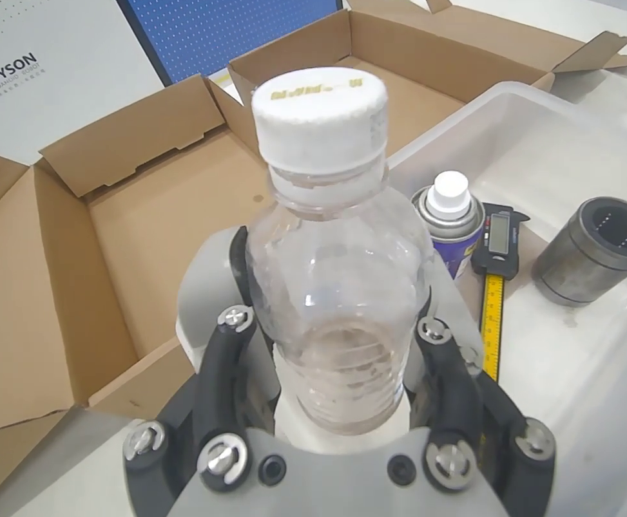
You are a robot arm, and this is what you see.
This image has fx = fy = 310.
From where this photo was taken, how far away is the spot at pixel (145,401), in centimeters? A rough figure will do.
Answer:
21 cm
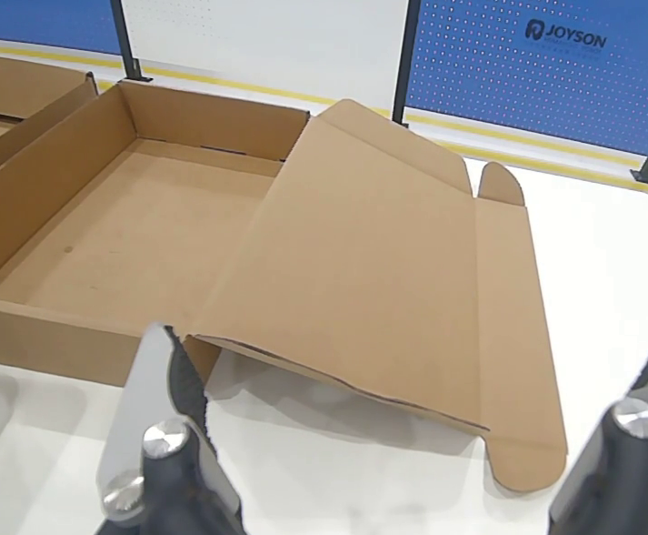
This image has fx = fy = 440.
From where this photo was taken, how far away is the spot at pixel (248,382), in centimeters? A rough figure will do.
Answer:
32 cm
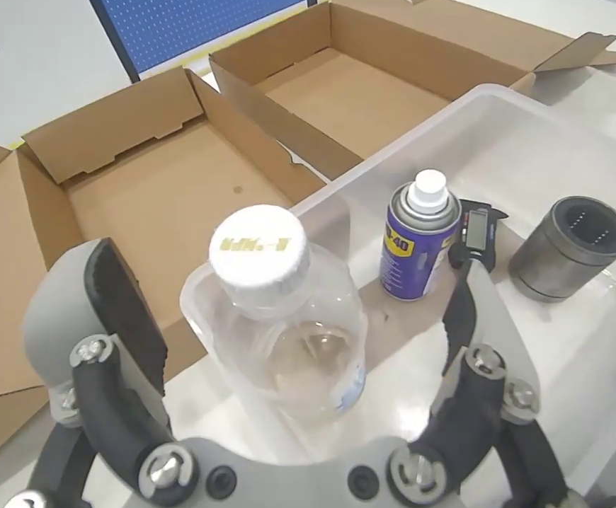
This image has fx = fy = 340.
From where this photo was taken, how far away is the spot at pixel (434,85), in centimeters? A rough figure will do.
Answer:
43 cm
